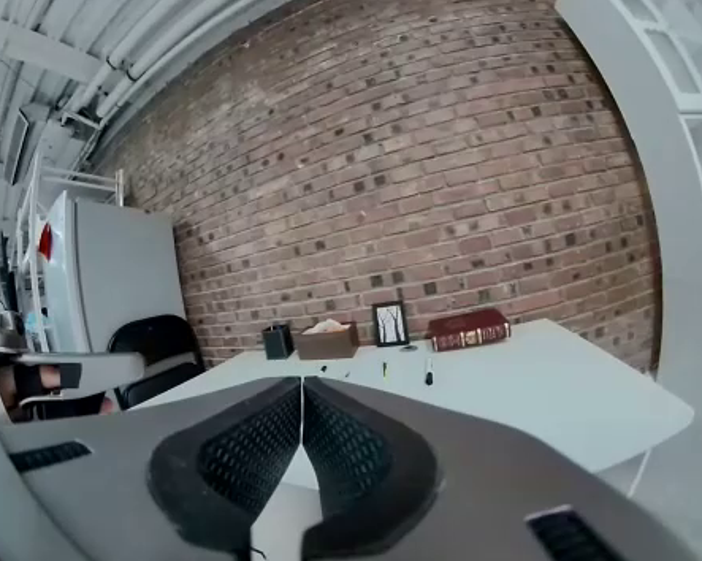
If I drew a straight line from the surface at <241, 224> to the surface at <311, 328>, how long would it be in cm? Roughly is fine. 56 centimeters
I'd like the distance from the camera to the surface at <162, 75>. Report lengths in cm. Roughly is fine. 101 centimeters
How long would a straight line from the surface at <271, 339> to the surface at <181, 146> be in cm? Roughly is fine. 121 centimeters
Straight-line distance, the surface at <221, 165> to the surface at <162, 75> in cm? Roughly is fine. 112 centimeters
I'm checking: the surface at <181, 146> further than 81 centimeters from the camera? Yes
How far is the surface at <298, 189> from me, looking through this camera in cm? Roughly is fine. 91 centimeters
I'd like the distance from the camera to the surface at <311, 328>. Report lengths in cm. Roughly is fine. 94 centimeters
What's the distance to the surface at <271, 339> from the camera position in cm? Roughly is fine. 87 centimeters
